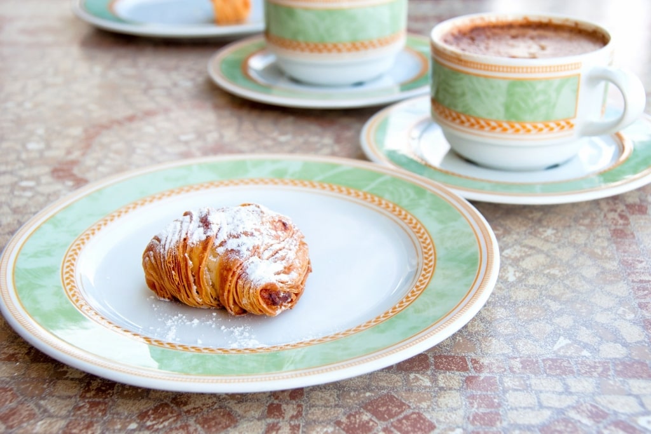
Which lies at the greater depth: the white saucer at pixel x=288, y=91 or the hot chocolate in cup at pixel x=526, y=88?
[A] the white saucer
[B] the hot chocolate in cup
[A]
checking depth order, the point at x=66, y=246 or the point at x=193, y=354 nearer the camera?
[A] the point at x=193, y=354
[B] the point at x=66, y=246
[A]
Say the depth of the point at x=197, y=296.
[A] 447 millimetres
[B] 820 millimetres
[A]
